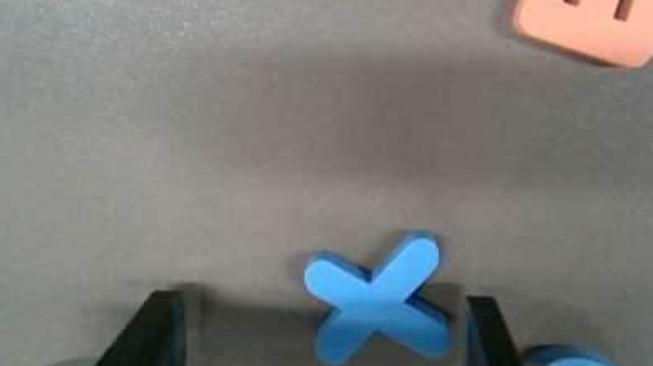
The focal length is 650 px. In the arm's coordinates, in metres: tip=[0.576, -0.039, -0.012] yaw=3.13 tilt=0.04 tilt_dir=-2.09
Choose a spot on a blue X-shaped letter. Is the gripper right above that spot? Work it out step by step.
Blue X-shaped letter: at (379, 301)
Where the gripper would land: (322, 340)
Gap right in the picture ≈ 0.015 m
Gap up in the picture ≈ 0.014 m
Picture right, in the arm's axes = (cos(yaw), sin(yaw)) = (cos(3.13), sin(3.13)) = (-1.000, 0.012)
Picture up, in the arm's axes = (-sin(yaw), cos(yaw)) = (-0.012, -1.000)
Move = gap right · picture right + gap up · picture up = 0.015 · (-1.000, 0.012) + 0.014 · (-0.012, -1.000) = (-0.015, -0.014) m
Goal = tip + move = (0.576, -0.039) + (-0.015, -0.014) = (0.561, -0.053) m
Length of the move = √((-0.015)² + (-0.014)²) = 0.021 m
Lined up (within 0.02 m)? 0.021 ≥ 0.02, so no
